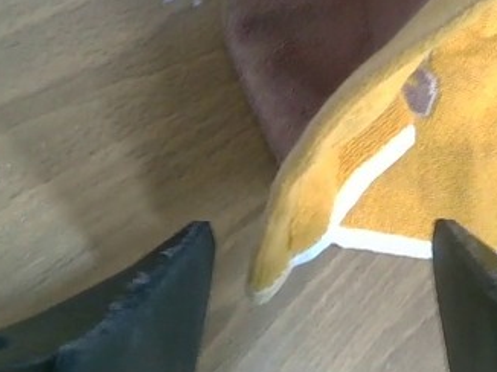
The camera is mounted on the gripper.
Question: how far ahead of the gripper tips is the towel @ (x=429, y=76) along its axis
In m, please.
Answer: 0.097 m

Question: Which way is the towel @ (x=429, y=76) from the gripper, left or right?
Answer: right

